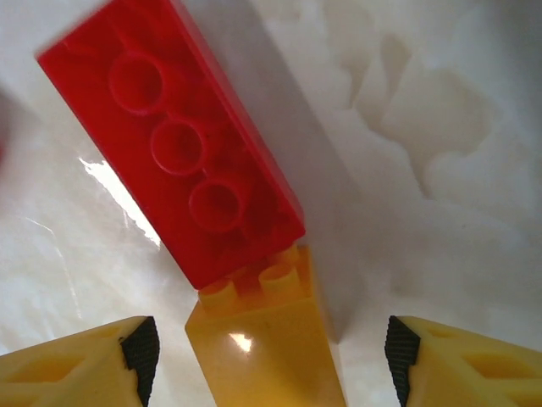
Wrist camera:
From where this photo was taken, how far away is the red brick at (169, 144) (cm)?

Around 7.5cm

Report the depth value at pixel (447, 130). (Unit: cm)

Around 9.1cm

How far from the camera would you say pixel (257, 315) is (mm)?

Around 76mm

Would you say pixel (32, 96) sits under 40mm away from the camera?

No

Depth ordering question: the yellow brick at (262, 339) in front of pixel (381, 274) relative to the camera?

Yes

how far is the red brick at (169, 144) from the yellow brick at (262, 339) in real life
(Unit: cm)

Around 5.0cm

